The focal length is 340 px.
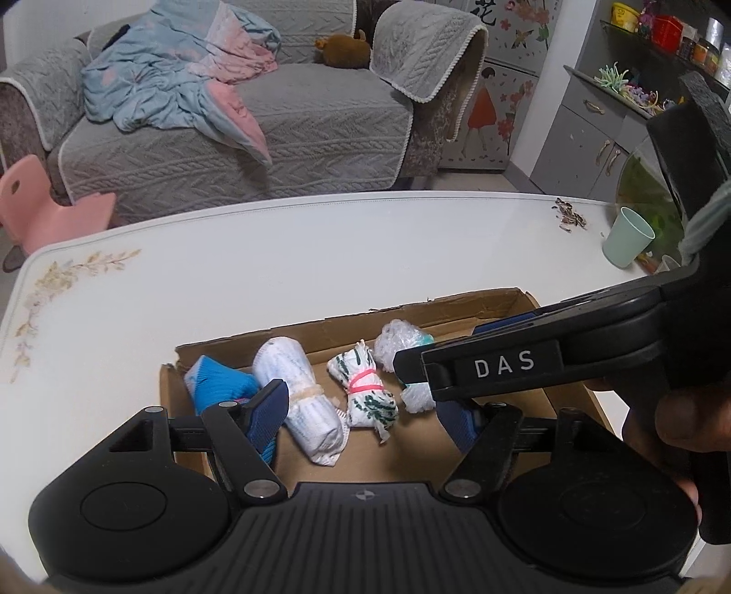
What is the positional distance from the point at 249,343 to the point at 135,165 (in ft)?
2.77

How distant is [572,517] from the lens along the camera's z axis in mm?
45

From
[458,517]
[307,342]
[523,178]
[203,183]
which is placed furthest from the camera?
[523,178]

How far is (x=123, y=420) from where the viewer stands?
0.676 ft

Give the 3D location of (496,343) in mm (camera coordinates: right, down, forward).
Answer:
(39, 11, 97)

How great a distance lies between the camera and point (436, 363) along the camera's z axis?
114 millimetres

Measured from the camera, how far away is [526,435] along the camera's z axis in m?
0.09

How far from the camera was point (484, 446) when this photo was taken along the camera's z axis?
0.08 m

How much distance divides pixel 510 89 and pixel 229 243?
1.33 metres

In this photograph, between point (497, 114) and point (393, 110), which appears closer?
point (393, 110)

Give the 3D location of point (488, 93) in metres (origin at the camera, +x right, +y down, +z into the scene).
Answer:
(0.483, -0.841, 1.083)

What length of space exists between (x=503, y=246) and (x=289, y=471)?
34.7 centimetres

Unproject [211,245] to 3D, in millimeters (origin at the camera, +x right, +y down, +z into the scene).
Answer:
(-162, -66, 330)

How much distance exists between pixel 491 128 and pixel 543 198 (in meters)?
0.95

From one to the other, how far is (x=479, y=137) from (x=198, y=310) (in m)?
1.36

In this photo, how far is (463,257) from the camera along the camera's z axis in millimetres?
371

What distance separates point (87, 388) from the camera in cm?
21.2

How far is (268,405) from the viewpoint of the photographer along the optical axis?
0.12 metres

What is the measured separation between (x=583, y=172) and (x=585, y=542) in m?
1.39

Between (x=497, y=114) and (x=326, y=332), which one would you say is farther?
(x=497, y=114)

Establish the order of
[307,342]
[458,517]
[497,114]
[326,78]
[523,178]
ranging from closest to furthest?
[458,517] < [307,342] < [326,78] < [497,114] < [523,178]

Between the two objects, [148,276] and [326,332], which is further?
[148,276]

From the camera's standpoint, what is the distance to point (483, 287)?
0.35 m
